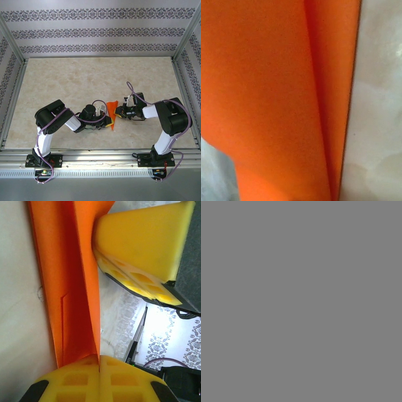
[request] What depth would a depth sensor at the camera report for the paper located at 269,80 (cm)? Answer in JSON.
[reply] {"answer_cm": 7.1}
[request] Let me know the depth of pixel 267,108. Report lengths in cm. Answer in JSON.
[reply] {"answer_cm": 7.4}
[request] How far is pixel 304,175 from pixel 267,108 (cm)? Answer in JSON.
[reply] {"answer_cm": 2.4}
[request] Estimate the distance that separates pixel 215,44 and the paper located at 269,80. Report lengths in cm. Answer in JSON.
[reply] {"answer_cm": 1.8}
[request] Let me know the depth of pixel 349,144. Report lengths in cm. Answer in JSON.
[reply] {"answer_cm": 6.8}
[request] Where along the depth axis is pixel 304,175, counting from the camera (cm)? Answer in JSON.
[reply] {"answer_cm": 7.7}
